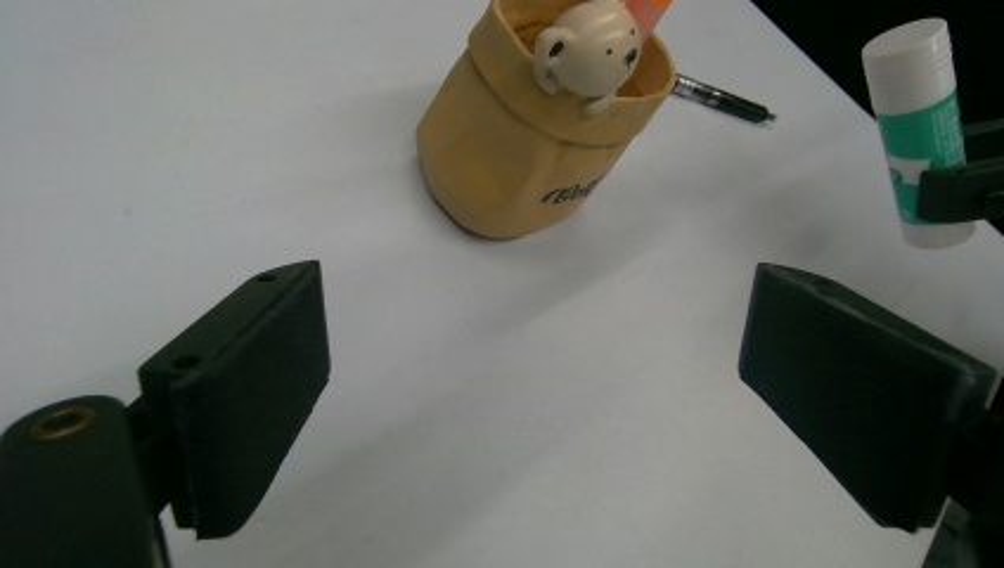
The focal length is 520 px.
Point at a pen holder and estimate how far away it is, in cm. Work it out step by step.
Position in the image: (517, 152)
Edge pixels: (451, 71), (612, 162)
Size in the image = √((612 − 451)² + (162 − 71)²) = 185 px
Real size ≈ 7.0 cm
Distance = focal length × real size ÷ size in the image = 520 × 7.0 ÷ 185 = 19.7 cm
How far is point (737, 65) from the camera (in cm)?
40.9
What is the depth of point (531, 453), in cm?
17.9
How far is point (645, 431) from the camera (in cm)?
20.0
